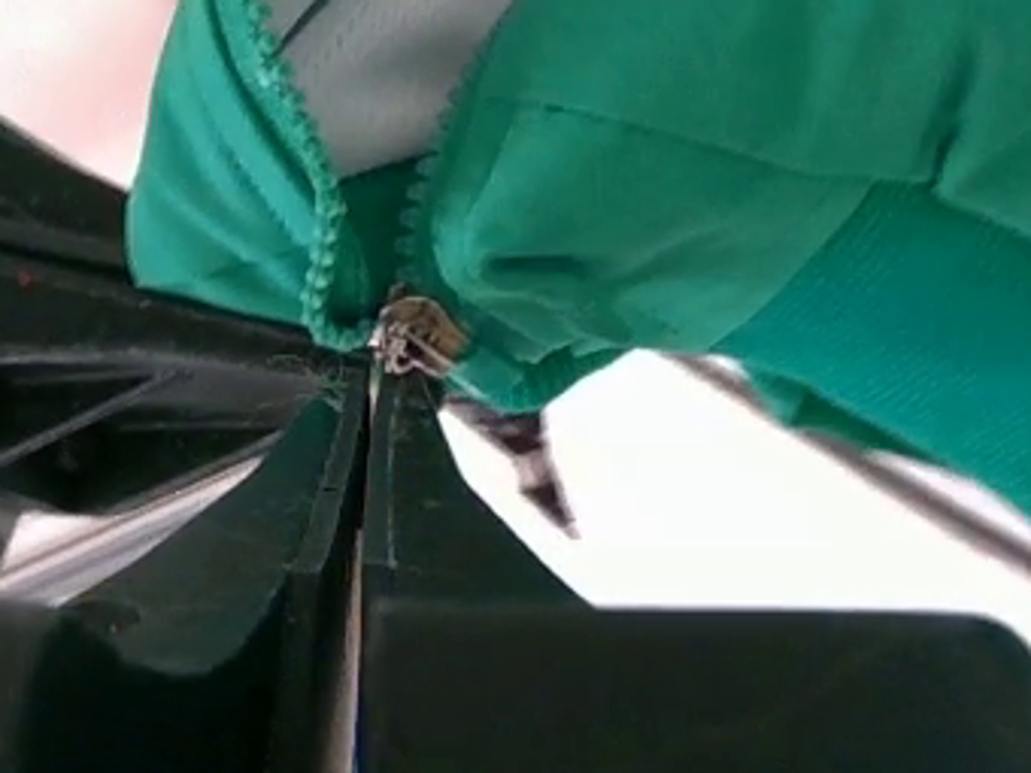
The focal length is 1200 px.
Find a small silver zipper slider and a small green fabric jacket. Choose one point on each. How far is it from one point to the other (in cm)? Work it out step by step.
Small silver zipper slider: pixel (416, 337), depth ≈ 15.2 cm
Small green fabric jacket: pixel (868, 28), depth ≈ 13.9 cm
Gap across the image ≈ 6.5 cm
Depth gap = 15.2 − 13.9 = 1.3 cm
Total distance = √(gap across the image² + depth gap²) = √(6.5² + 1.3²) = 6.6 cm
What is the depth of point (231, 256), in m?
0.16
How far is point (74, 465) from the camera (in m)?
0.21
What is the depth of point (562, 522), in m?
0.57
